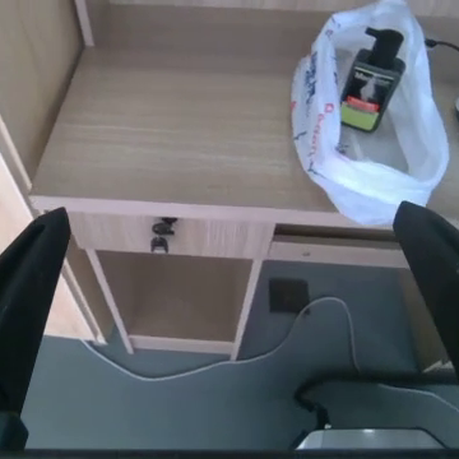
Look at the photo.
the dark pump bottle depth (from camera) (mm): 527
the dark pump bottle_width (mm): 59
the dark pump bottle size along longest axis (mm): 129
